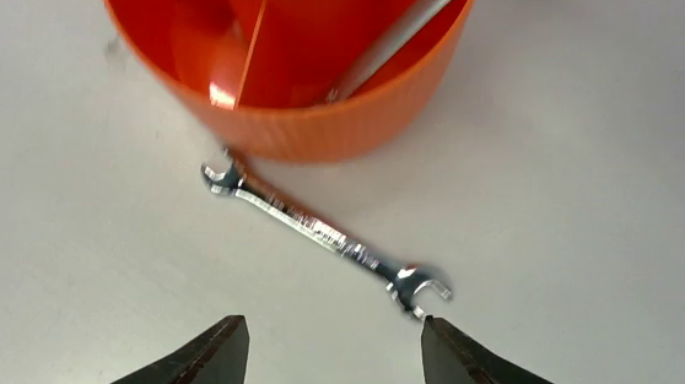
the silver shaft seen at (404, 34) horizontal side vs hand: right
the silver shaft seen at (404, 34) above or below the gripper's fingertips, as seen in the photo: above
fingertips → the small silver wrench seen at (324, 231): 12 cm
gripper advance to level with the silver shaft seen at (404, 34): 11 cm
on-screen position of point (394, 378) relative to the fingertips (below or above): below
